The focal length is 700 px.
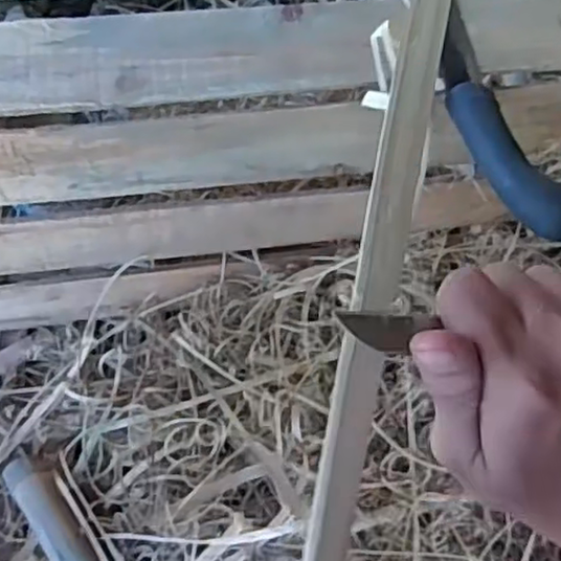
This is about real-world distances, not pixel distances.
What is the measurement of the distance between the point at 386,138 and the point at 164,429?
1.692ft

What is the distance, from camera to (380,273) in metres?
0.249

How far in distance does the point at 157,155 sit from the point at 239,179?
8.3cm

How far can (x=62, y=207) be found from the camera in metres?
0.851

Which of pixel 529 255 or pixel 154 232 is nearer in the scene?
pixel 154 232

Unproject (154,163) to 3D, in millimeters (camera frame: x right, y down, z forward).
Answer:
(-106, -98, 575)

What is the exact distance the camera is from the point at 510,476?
0.248 metres

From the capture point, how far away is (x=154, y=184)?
59.8 centimetres

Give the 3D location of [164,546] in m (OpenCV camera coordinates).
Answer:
(-0.116, 0.264, 0.699)

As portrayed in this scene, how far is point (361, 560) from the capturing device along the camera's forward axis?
2.124ft

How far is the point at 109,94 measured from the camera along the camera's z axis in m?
0.520

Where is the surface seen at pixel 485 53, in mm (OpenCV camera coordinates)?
(161, -180, 552)

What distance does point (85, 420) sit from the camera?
2.465 feet

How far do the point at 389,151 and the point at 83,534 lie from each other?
57.0 cm

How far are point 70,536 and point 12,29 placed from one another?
1.547 ft

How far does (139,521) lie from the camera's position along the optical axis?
70.3 cm

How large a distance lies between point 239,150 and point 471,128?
189mm

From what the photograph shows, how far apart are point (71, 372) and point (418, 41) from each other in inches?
23.73

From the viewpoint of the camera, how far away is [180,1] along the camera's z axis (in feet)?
3.623
